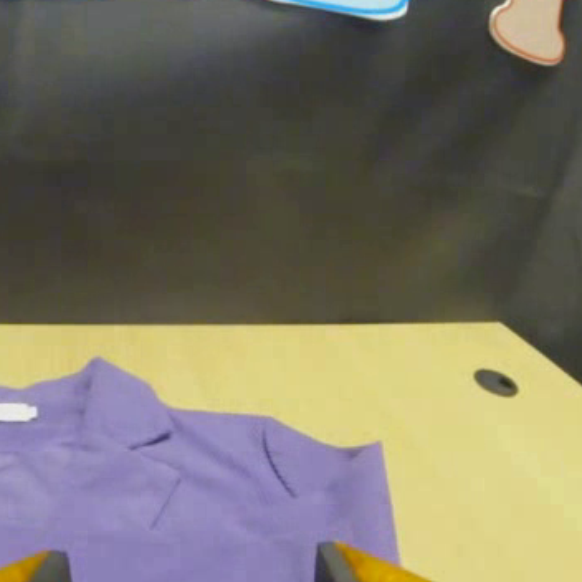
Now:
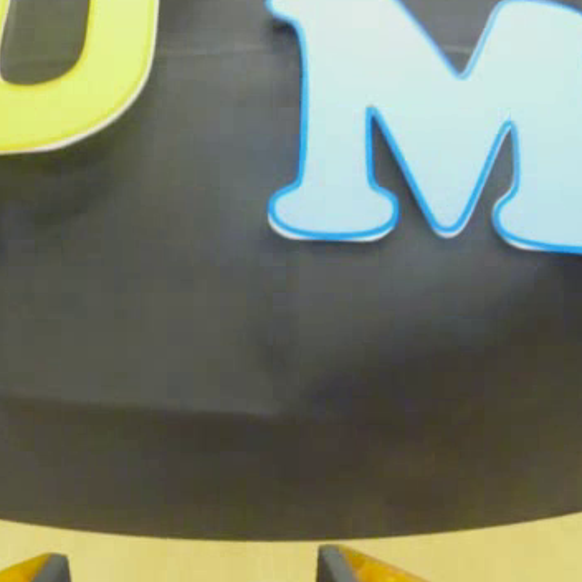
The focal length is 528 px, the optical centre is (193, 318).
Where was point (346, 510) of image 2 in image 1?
[85, 284]
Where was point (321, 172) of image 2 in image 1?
out of view
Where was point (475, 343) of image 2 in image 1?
[217, 100]
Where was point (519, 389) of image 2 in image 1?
[276, 159]
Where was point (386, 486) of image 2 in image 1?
[125, 263]
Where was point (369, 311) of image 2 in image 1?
[92, 59]
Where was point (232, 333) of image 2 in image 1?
out of view
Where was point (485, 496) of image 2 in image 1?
[247, 286]
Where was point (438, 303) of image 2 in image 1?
[172, 53]
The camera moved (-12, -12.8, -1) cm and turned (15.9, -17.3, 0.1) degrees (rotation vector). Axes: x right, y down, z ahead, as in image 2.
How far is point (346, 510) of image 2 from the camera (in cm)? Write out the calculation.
Same point in image 1: (85, 284)
Lens distortion: too large to triangulate
Depth ≈ 54.4 cm
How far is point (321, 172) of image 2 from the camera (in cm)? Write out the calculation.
Same point in image 1: out of view, so can't triangulate
Depth ≈ 45.5 cm
